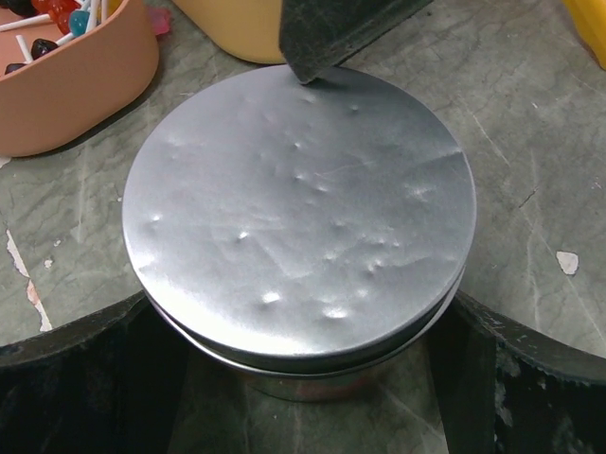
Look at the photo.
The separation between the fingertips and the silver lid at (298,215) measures 0.061 m.
